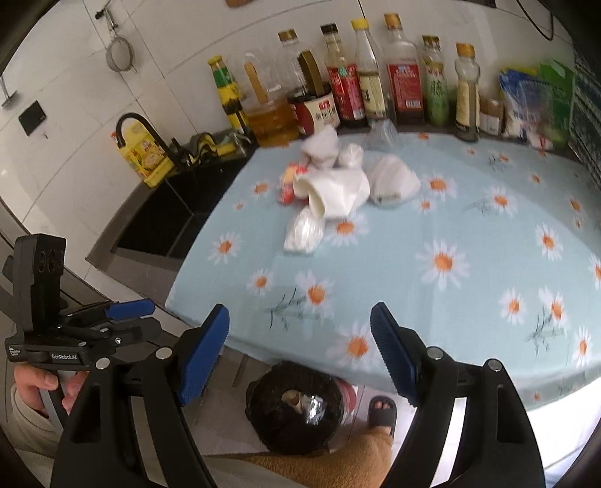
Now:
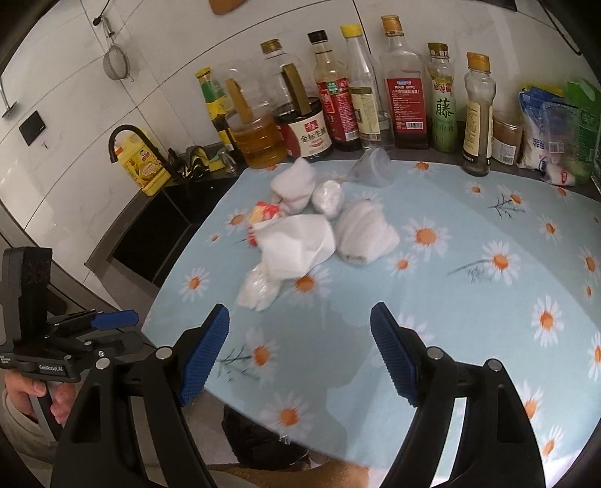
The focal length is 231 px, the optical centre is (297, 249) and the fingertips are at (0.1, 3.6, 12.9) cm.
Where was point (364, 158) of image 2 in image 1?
[375, 130]
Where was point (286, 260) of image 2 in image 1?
[332, 201]
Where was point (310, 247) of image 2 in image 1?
[351, 190]
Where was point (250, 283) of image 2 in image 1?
[300, 224]
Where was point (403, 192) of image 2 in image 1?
[412, 154]
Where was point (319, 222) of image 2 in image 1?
[354, 171]
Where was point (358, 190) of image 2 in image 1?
[372, 155]
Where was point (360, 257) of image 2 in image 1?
[395, 195]
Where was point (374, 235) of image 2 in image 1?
[404, 177]
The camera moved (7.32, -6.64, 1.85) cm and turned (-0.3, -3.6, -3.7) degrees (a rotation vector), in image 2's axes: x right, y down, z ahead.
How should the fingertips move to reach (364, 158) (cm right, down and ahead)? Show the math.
Match in image 1: (375, 130)
Lens distortion: too large to triangulate
Depth ≈ 31.1 cm
Right of the camera ≈ 9.8 cm
Down from the camera ≈ -13.3 cm
Offset = (right, down, depth) - fingertips = (9.8, -13.3, 31.1) - (0.1, 3.6, 12.9) = (9.7, -16.9, 18.2) cm
Between the fingers? no
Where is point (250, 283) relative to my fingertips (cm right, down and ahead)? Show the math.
Match in image 1: (300, 224)
Lens distortion: small
With the camera's turn undone = (300, 224) rotated by (0.3, 3.6, 3.7) degrees = (316, 223)
Disparity in x = 316 - 250 = 66 px
Pixels from centre = 316 - 297 = 19 px
Depth = (focal length × move right - pixels from centre × move ahead) / disparity = (231 × 7.32 - 19 × 1.85) / 66 = (1690.92 - 35.15) / 66 = 1655.77 / 66 = 25.1 cm
Right of the camera ≈ -5.2 cm
Down from the camera ≈ 3.8 cm
Offset = (right, down, depth) - fingertips = (-5.2, 3.8, 25.1) - (0.1, 3.6, 12.9) = (-5.3, 0.2, 12.2) cm
Between the fingers? no
